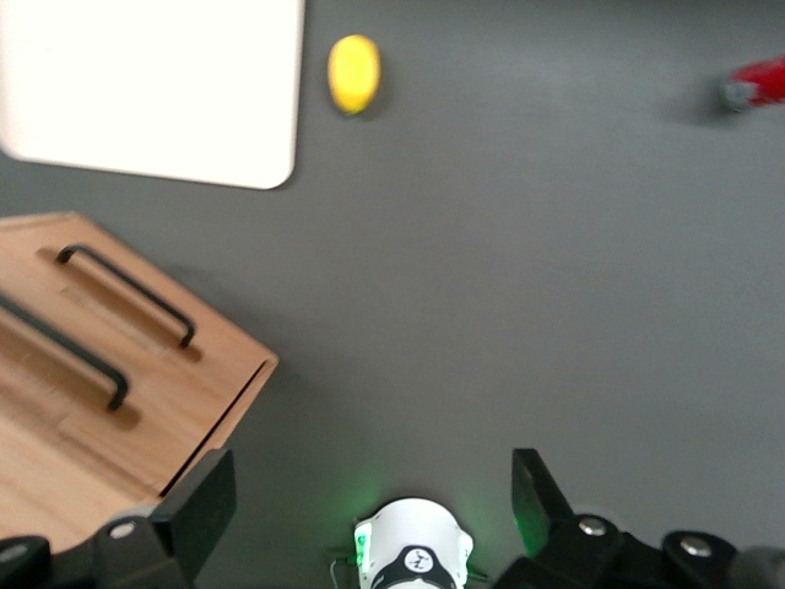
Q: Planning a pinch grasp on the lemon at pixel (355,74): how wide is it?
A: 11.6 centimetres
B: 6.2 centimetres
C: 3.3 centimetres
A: B: 6.2 centimetres
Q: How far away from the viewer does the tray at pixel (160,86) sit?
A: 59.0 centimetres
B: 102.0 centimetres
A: A: 59.0 centimetres
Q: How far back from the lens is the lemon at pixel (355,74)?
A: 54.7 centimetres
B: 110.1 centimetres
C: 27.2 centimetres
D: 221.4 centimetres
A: A: 54.7 centimetres
